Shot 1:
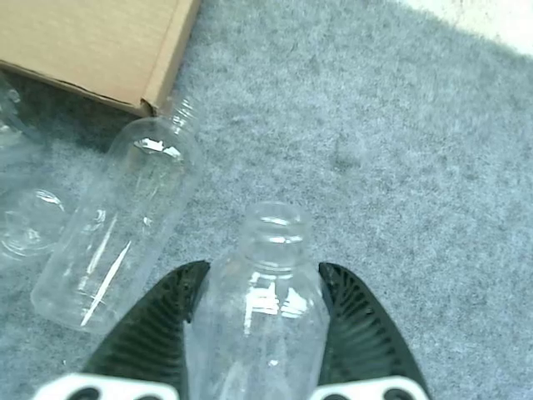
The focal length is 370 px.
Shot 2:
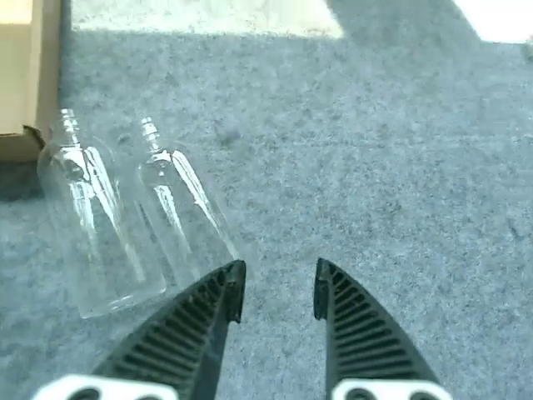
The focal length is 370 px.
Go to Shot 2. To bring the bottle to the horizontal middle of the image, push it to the right.
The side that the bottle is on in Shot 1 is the left.
